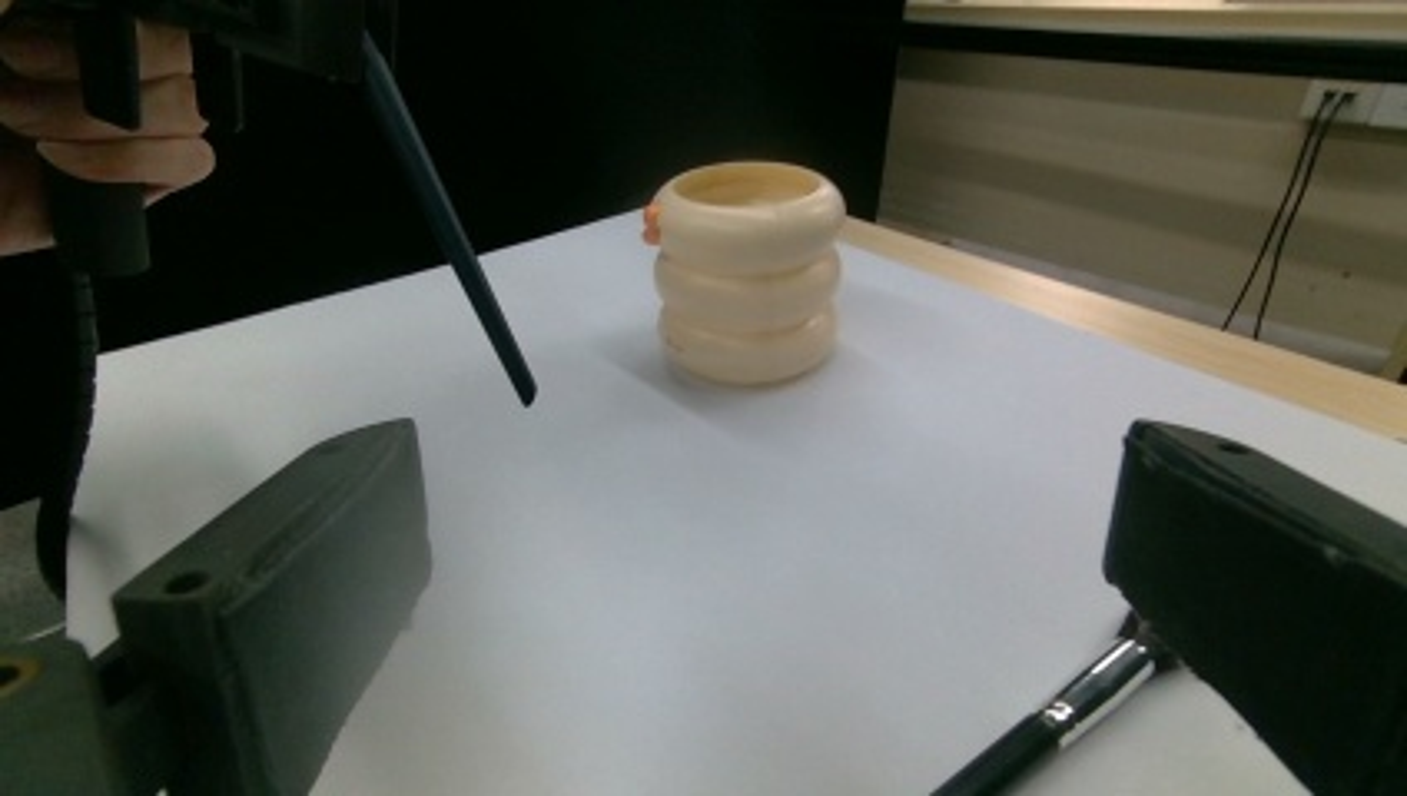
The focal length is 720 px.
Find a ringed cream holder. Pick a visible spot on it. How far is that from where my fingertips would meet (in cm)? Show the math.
Where the fingertips would meet: pixel (759, 452), depth ≈ 11.2 cm
Ringed cream holder: pixel (744, 217), depth ≈ 33.9 cm
Forward = object depth − fingertip depth = 33.9 − 11.2 = 22.7 cm
Right of the fingertips ≈ 1.2 cm
Down from the fingertips ≈ -9.4 cm
Distance = √(forward² + right² + down²) = √(22.7² + 1.2² + (-9.4)²) = 24.6 cm
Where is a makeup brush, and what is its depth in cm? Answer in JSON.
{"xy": [1136, 658], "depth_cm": 22.6}
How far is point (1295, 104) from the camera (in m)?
1.139
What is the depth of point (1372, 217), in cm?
112.7
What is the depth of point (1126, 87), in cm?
130.0
